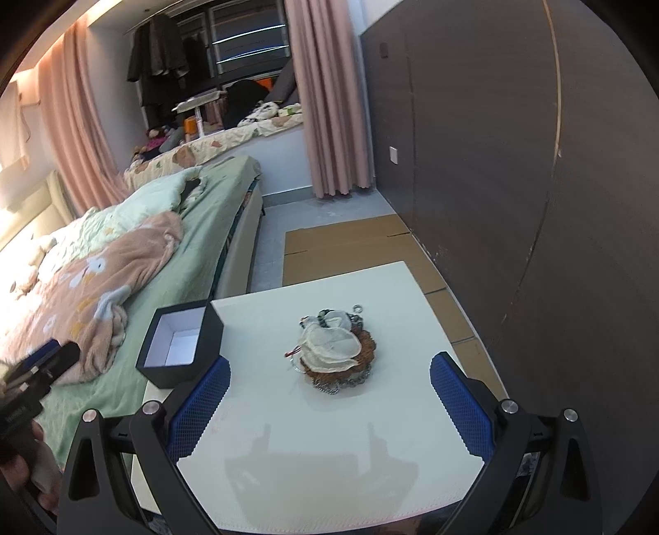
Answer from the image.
3D dist the surface at (272, 334) to the surface at (498, 357) (cm): 71.3
the surface at (272, 334) distance from viewpoint (cm): 35.8
the surface at (419, 177) distance from lens (cm): 103.8
distance camera to the surface at (498, 357) (cm): 65.8
